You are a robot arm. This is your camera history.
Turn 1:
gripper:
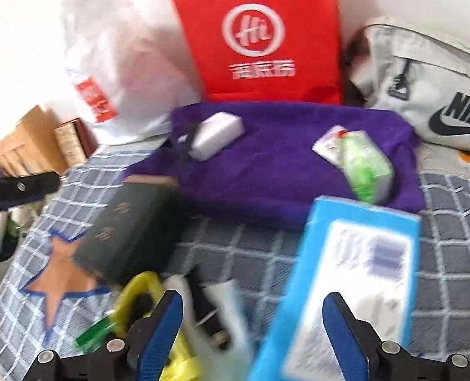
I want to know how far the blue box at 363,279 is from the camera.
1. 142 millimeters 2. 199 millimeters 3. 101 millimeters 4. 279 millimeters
1
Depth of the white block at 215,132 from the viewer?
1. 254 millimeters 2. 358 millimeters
2
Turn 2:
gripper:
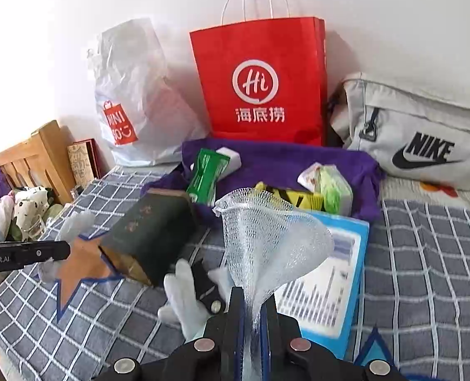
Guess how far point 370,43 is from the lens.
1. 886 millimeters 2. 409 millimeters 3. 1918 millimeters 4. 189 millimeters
2
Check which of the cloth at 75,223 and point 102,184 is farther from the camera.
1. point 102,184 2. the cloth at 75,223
1
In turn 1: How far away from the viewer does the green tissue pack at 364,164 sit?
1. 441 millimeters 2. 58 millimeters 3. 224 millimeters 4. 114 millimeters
3
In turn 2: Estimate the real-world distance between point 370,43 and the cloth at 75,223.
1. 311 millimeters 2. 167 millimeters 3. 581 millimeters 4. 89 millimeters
3
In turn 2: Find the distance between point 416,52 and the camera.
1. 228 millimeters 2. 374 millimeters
2
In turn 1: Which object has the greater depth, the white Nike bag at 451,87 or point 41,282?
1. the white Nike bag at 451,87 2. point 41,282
2
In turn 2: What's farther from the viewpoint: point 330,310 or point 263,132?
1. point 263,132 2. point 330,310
1
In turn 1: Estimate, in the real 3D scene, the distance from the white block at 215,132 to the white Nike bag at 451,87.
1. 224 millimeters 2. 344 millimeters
2
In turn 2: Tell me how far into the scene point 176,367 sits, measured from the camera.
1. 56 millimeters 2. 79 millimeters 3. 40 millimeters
1
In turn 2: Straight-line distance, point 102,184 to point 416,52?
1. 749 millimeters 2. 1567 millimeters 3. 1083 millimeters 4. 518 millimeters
1
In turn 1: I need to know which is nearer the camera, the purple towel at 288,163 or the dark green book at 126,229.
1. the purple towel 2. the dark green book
2
